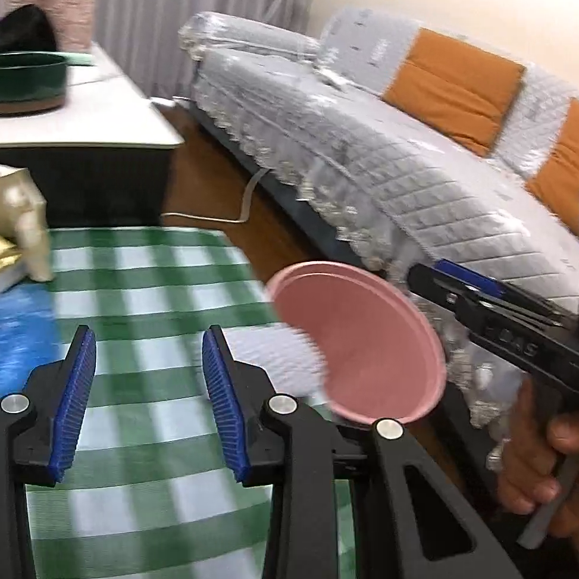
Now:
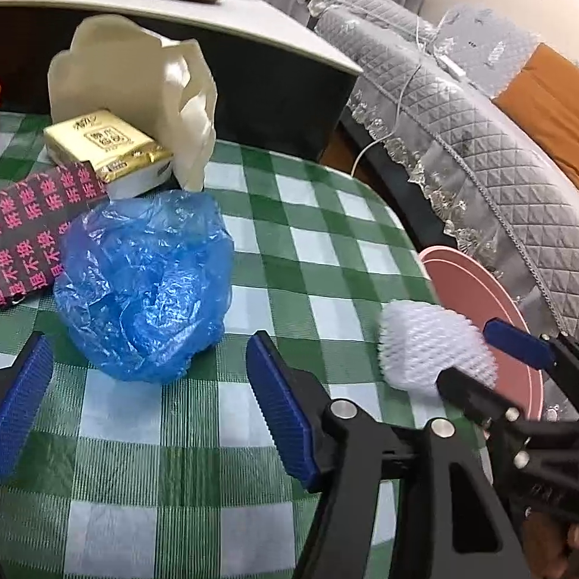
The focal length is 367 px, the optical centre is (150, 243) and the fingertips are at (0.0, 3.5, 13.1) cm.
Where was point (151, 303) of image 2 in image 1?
[3, 367]
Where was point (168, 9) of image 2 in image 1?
[14, 132]
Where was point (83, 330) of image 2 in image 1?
out of view
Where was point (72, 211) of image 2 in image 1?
out of view
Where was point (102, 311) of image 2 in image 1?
out of view
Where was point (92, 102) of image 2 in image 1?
out of view
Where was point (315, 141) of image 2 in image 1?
[155, 207]
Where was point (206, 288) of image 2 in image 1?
[34, 354]
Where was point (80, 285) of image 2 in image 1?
out of view
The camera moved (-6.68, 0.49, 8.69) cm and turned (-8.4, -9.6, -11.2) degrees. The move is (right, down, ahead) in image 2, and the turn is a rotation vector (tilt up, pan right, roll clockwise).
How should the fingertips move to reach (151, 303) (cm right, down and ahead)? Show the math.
Same point in image 1: (3, 367)
Lens distortion: too large to triangulate
Depth ~ 13.4 cm
Right of the camera = (x - centre x) * depth / focal length = (151 - 150) * 13.4 / 367 = 0.0 cm
Down from the camera = (y - centre y) * depth / focal length = (303 - 243) * 13.4 / 367 = 2.2 cm
Offset = (right, down, depth) - fingertips = (0.0, 2.2, 13.4) - (0.0, 3.5, 13.1) = (0.0, -1.3, 0.3) cm
Between the fingers? maybe
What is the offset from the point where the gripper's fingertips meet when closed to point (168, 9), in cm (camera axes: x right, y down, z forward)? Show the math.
Same point in image 1: (14, 132)
Lens distortion: too large to triangulate
Depth ~ 24.2 cm
Right of the camera ~ 1.4 cm
Down from the camera ~ -18.1 cm
Offset = (right, down, depth) - fingertips = (1.4, -18.1, 24.2) - (0.0, 3.5, 13.1) = (1.4, -21.6, 11.1) cm
Between the fingers? no
